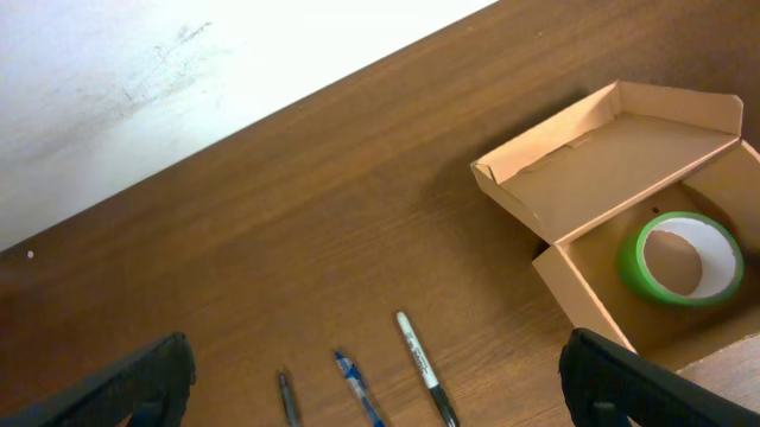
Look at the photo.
Prompt: In the wrist view, how should the gripper be shifted to sit in line with the blue pen in cm?
Response: left: 3.9 cm / down: 27.6 cm

Prompt: Still short of the green tape roll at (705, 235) after the jaws advance 15 cm straight ahead?
Response: yes

Prompt: Need to align with the marker at (425, 369): what's my horizontal and vertical correction in cm?
Response: right: 4.9 cm / down: 26.7 cm

